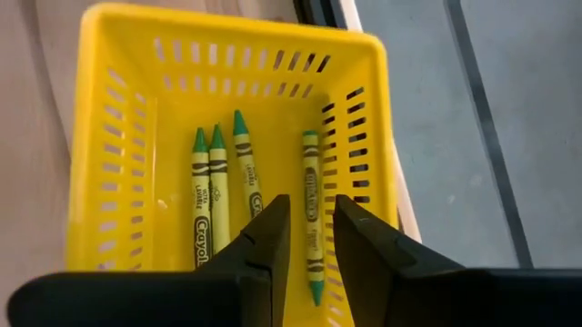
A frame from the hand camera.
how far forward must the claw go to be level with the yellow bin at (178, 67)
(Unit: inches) 1.6
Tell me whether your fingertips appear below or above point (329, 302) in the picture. above
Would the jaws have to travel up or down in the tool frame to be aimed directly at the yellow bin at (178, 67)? up
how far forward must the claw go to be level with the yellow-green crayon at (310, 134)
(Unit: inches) 2.4
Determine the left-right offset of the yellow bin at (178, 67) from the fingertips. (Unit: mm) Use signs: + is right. -59
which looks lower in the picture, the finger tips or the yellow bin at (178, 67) the finger tips
